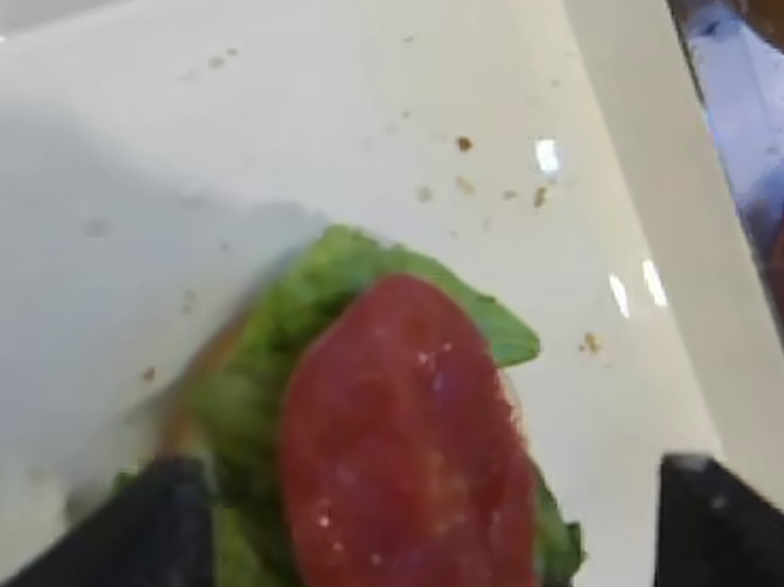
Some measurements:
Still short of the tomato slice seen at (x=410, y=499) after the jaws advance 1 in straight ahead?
yes
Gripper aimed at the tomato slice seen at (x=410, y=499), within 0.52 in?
no
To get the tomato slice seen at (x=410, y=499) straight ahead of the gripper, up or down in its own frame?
down
